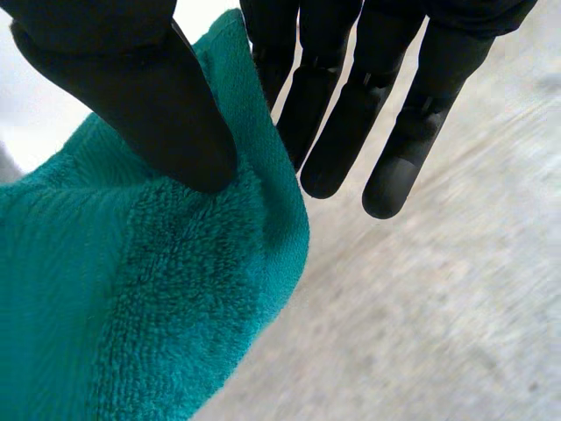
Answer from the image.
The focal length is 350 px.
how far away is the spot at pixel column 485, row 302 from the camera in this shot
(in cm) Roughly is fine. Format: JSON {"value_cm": 60}
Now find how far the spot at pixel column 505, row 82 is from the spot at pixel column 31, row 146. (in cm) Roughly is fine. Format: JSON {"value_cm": 109}
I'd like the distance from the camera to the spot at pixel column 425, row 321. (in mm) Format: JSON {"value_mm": 615}
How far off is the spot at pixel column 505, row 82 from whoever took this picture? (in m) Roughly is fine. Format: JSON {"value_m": 0.75}
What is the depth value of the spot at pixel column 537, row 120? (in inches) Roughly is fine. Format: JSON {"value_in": 28}
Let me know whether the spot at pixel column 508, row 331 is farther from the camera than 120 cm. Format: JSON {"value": false}
